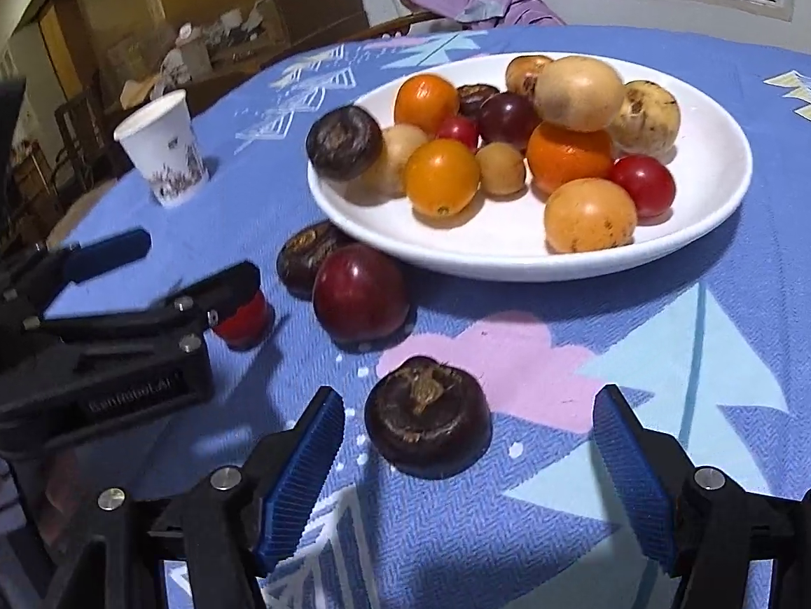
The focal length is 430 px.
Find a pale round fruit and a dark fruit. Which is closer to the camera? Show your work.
Pale round fruit: at (590, 216), depth ~ 16.4 cm
Dark fruit: at (426, 415), depth ~ 13.0 cm
Compare the depths: 13.0 < 16.4
Answer: dark fruit
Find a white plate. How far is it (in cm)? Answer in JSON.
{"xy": [501, 244], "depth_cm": 19.9}
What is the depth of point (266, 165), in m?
0.318
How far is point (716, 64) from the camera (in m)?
0.362
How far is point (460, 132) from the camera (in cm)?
24.2
